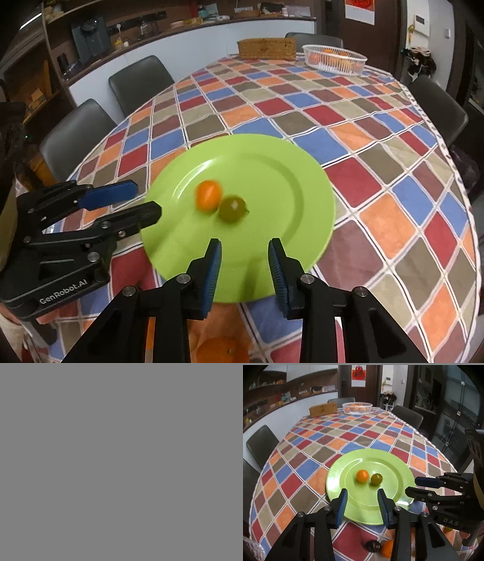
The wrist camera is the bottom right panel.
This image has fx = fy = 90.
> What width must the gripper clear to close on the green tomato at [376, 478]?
2.7cm
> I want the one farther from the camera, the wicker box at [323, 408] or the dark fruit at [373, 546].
the wicker box
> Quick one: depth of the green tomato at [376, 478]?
21.0cm
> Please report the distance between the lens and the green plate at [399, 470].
24.3cm
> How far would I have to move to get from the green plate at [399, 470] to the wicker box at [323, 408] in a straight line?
78.6cm
